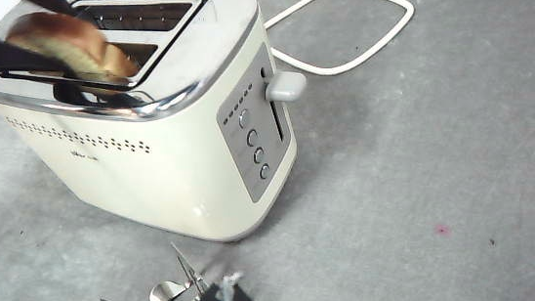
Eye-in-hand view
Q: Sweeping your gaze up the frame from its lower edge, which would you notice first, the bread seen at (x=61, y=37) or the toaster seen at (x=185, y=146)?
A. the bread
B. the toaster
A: B
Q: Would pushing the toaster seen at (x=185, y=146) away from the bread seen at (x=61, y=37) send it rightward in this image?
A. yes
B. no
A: A
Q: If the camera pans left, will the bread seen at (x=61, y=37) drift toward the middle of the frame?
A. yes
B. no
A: A
